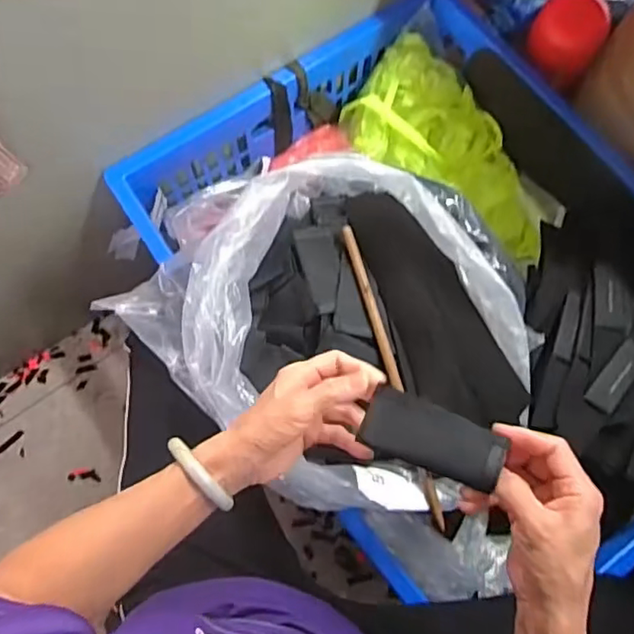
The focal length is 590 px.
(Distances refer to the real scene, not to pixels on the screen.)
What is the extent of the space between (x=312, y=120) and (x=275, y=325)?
45.9 centimetres

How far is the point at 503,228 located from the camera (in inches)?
39.12

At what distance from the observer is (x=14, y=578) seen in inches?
15.42

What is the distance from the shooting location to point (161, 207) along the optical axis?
927 millimetres

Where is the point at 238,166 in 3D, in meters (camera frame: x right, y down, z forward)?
(-0.131, -0.251, 0.976)

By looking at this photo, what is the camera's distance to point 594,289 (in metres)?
0.79

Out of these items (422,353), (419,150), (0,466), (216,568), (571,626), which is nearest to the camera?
(571,626)

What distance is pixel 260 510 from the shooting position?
2.111ft

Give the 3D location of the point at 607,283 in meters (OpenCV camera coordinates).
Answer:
(0.394, -0.046, 0.795)

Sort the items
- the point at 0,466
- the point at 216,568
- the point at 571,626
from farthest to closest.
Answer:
1. the point at 0,466
2. the point at 216,568
3. the point at 571,626

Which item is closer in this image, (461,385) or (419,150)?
(461,385)

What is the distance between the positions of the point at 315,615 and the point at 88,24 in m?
1.07

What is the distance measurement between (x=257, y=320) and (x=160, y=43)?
0.77 m

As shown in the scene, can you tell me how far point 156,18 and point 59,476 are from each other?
2.950 feet

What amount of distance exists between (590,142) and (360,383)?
2.139 feet

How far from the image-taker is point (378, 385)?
450mm

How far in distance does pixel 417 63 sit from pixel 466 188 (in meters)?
0.21

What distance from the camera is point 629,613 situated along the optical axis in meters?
0.68

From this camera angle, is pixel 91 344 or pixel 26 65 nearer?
pixel 26 65

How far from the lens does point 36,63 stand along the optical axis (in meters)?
1.03

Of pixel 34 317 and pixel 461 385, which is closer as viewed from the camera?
pixel 461 385

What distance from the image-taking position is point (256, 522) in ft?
2.08

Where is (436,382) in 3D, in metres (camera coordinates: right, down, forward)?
(0.131, 0.072, 0.644)
